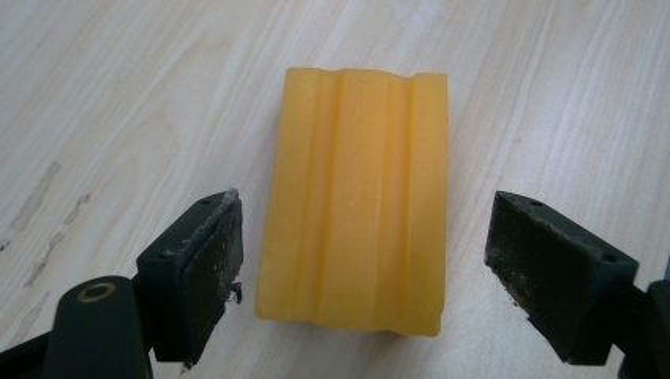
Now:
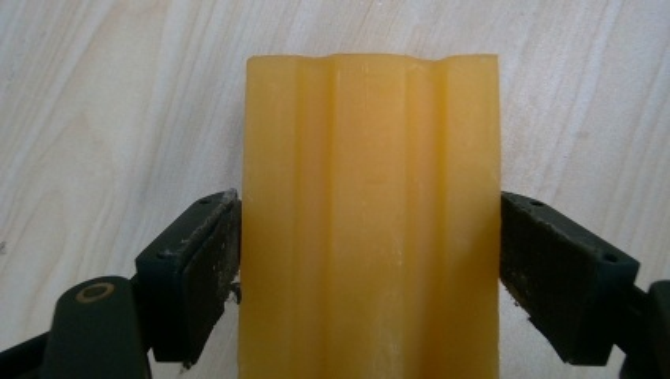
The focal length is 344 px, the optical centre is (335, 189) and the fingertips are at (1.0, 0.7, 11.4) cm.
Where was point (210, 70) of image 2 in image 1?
[257, 84]
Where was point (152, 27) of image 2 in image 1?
[220, 55]
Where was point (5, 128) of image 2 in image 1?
[106, 116]
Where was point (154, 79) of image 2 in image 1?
[216, 89]
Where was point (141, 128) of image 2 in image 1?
[202, 120]
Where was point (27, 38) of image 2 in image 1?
[133, 59]
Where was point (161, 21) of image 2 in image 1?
[227, 51]
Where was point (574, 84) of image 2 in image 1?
[510, 106]
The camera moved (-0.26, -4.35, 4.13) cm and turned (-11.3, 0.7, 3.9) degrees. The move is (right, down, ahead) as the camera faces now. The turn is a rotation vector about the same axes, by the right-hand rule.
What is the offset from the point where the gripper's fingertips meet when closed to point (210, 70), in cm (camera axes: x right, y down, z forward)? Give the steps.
Match in image 1: (257, 84)
Lens distortion: small
Corrected for the turn = (257, 84) rotated by (11.3, -0.7, -3.9) degrees = (236, 10)
Disparity in y = 10 − 70 = -60 px
Pixels from centre = 10 − 189 = -179 px
Depth = (focal length × move down − pixels from centre × move ahead) / disparity = (344 × (-4.35) − (-179) × 4.13) / (-60) = (-1496.4 − (-739.27)) / (-60) = -757.13 / (-60) = 12.6 cm
Right of the camera = (x − centre x) × depth / focal length = (210 − 335) × 12.6 / 344 = -4.6 cm
Down from the camera = (y − centre y) × depth / focal length = (70 − 189) × 12.6 / 344 = -4.4 cm
Offset = (right, down, depth) − fingertips = (-4.6, -4.4, 12.6) − (1.0, 0.7, 11.4) = (-5.6, -5.1, 1.2) cm
Would the fingertips close on that exact spot? no
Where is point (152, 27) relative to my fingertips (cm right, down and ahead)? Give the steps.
Match in image 1: (220, 55)
Lens distortion: small
Corrected for the turn = (220, 55) rotated by (11.3, -0.7, -3.9) degrees = (191, -22)
Disparity in y = -22 − 27 = -49 px
Pixels from centre = -22 − 189 = -211 px
Depth = (focal length × move down − pixels from centre × move ahead) / disparity = (344 × (-4.35) − (-211) × 4.13) / (-49) = (-1496.4 − (-871.43)) / (-49) = -624.97 / (-49) = 12.8 cm
Right of the camera = (x − centre x) × depth / focal length = (152 − 335) × 12.8 / 344 = -6.8 cm
Down from the camera = (y − centre y) × depth / focal length = (27 − 189) × 12.8 / 344 = -6.0 cm
Offset = (right, down, depth) − fingertips = (-6.8, -6.0, 12.8) − (1.0, 0.7, 11.4) = (-7.8, -6.7, 1.4) cm
Would the fingertips close on that exact spot? no
